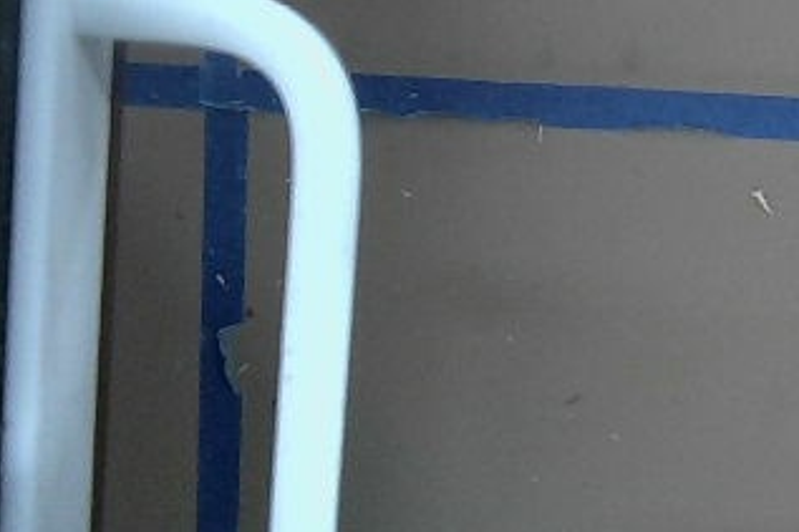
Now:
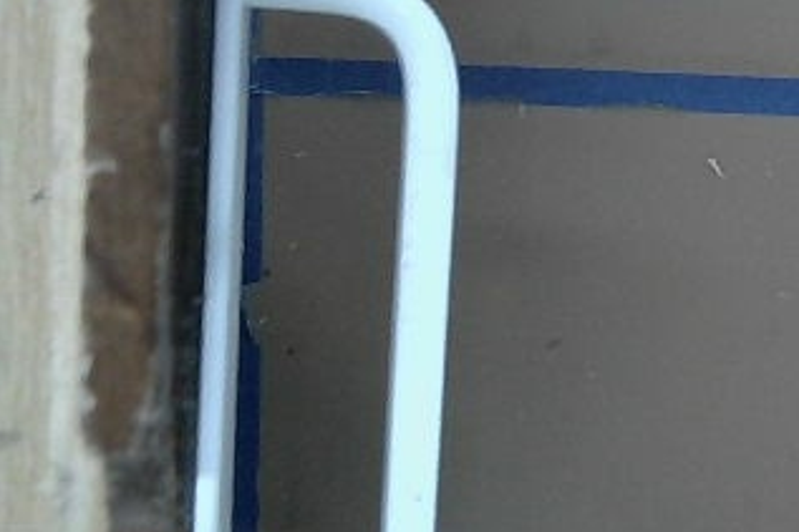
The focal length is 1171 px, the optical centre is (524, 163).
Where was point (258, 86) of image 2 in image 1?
[242, 102]
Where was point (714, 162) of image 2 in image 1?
[761, 195]
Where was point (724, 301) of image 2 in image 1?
[771, 354]
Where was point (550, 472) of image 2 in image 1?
out of view
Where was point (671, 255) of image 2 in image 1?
[711, 301]
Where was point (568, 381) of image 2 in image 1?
[591, 442]
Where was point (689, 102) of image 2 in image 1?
[733, 126]
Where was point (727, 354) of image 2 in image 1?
[773, 414]
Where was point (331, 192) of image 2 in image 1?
hidden
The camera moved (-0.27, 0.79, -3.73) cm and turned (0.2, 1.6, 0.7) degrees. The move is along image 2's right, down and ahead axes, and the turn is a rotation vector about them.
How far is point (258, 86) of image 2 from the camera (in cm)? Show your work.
Same point in image 1: (242, 102)
Lens distortion: small
Corrected for the turn = (242, 102) rotated by (-0.2, -1.6, -0.7) degrees = (207, 109)
Disparity in x = 207 - 258 = -51 px
Pixels from centre = 207 - 524 = -317 px
Depth = (focal length × move right - pixels from centre × move ahead) / disparity = (1171 × (-0.27) - (-317) × (-3.73)) / (-51) = (-316.17 - 1182.41) / (-51) = -1498.58 / (-51) = 29.4 cm
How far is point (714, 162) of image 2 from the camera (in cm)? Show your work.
Same point in image 1: (761, 195)
Lens distortion: small
Corrected for the turn = (761, 195) rotated by (-0.2, -1.6, -0.7) degrees = (728, 196)
Disparity in y = 196 - 162 = 34 px
Pixels from centre = 196 - 163 = 33 px
Depth = (focal length × move down - pixels from centre × move ahead) / disparity = (1171 × 0.79 - 33 × (-3.73)) / 34 = (925.09 - (-123.09)) / 34 = 1048.18 / 34 = 30.8 cm
